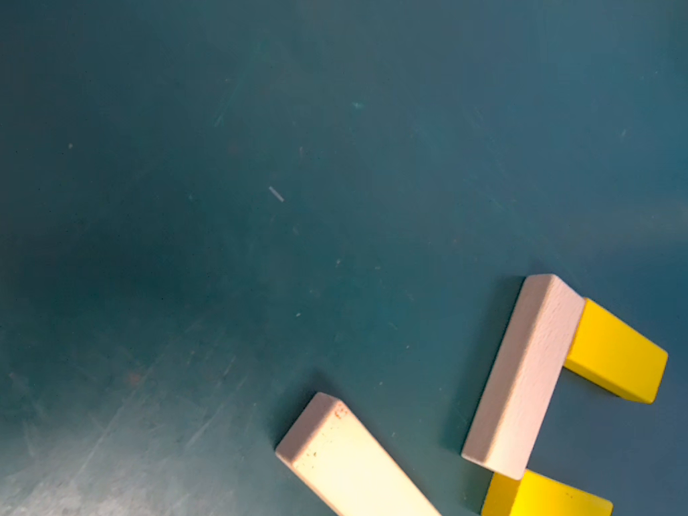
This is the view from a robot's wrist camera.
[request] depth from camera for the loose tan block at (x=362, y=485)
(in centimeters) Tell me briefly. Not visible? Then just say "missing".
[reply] Close to 16.9 centimetres.
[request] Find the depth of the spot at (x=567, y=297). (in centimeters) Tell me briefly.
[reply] It's roughly 23.0 centimetres from the lens.
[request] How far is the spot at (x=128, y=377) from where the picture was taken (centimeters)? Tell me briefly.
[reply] Approximately 12.7 centimetres.
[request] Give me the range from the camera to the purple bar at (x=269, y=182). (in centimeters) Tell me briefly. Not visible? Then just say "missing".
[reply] missing
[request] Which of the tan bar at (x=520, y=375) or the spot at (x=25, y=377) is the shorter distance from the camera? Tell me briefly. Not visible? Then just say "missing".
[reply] The spot at (x=25, y=377) is closer to the camera.
